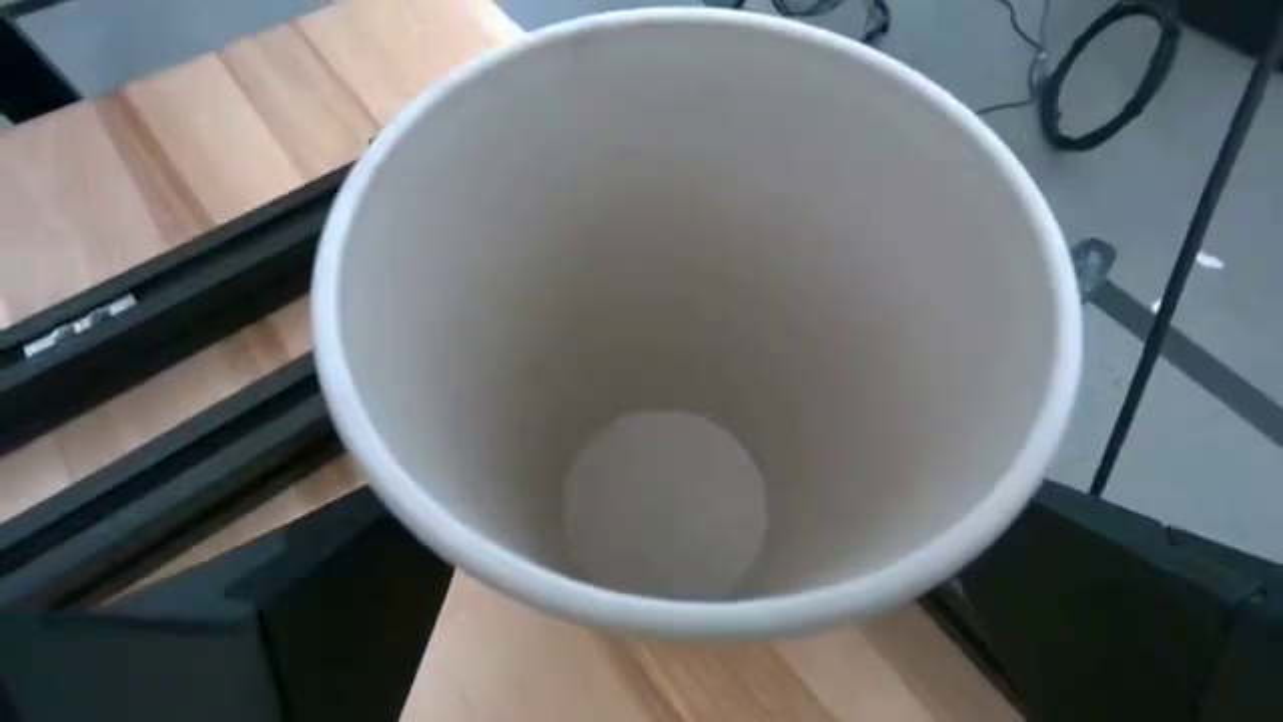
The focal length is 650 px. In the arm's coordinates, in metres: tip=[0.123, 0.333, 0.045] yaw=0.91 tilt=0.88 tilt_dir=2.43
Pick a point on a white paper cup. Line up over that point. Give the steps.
White paper cup: at (690, 301)
Where the gripper would land: (683, 540)
Offset right in the image ≈ -0.003 m
Offset up in the image ≈ 0.031 m
Image right, in the arm's axes = (cos(yaw), sin(yaw)) = (cos(0.91), sin(0.91)) = (0.614, 0.790)
Image up, in the arm's axes = (-sin(yaw), cos(yaw)) = (-0.790, 0.614)
Move = offset right × image right + offset up × image up = -0.003 × (0.614, 0.790) + 0.031 × (-0.790, 0.614) = (-0.026, 0.017) m
New position = tip + move = (0.123, 0.333) + (-0.026, 0.017) = (0.097, 0.350) m
Length of the move = √((-0.026)² + 0.017²) = 0.031 m
Lined up to begin with (within 0.02 m)? 0.031 ≥ 0.02, so no
